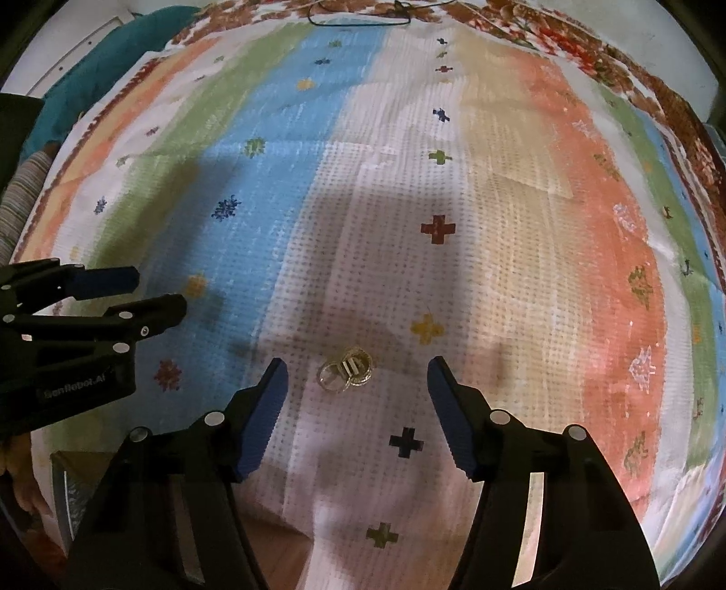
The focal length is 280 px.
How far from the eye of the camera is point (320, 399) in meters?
0.130

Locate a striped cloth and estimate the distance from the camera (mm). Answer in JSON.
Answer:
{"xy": [499, 226], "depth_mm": 155}

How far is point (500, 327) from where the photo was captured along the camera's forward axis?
0.137 meters

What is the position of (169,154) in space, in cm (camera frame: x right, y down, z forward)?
(-19.0, -13.9, 20.0)

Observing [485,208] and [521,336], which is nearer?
[521,336]

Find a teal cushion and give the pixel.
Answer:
(91, 68)

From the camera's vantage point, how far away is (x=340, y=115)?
194 mm

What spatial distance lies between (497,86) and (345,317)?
306 mm

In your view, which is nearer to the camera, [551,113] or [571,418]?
[571,418]

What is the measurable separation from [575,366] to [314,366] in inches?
6.03

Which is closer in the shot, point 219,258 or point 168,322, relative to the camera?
point 168,322

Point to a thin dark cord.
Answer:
(358,20)

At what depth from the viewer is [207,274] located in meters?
0.156

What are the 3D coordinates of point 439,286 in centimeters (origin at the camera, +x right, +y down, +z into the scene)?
(4.1, -0.5, 14.5)

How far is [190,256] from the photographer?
162 millimetres

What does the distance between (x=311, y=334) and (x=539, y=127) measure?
0.278 meters

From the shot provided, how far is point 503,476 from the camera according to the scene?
0.050 metres

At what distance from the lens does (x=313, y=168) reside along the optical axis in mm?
177

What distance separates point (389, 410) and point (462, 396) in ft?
0.169

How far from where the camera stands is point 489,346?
0.134m
